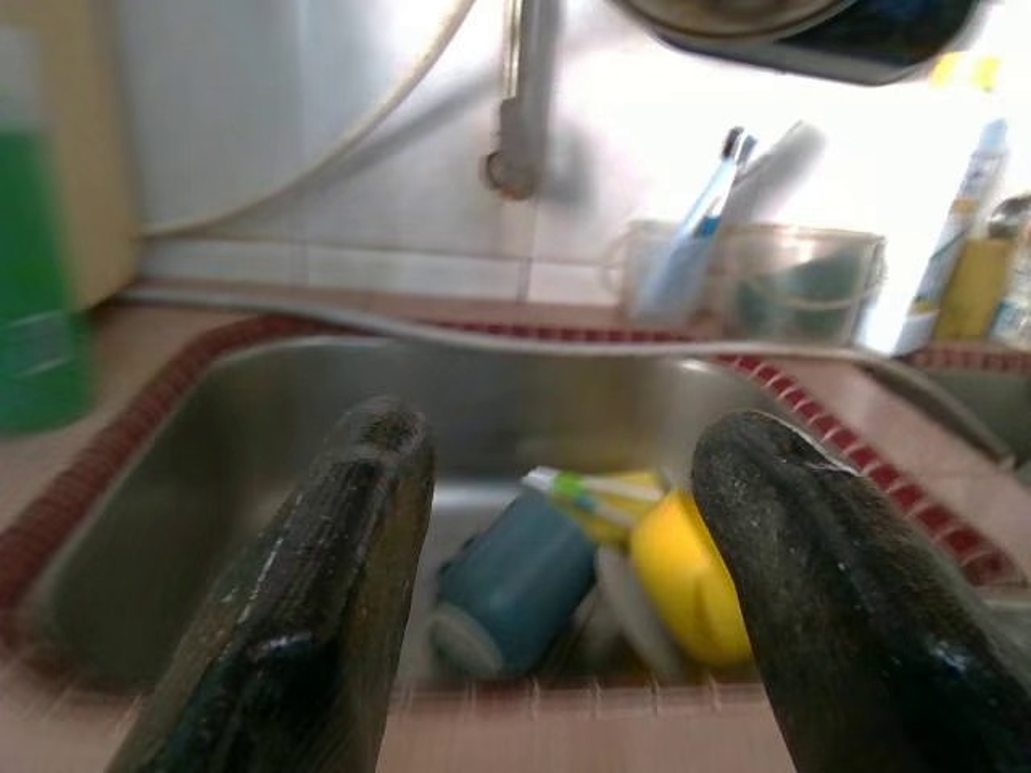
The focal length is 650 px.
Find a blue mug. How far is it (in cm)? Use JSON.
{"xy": [513, 586], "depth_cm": 40.0}
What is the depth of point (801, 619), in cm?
7.2
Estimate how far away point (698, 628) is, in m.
0.355
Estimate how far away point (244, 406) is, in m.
0.443
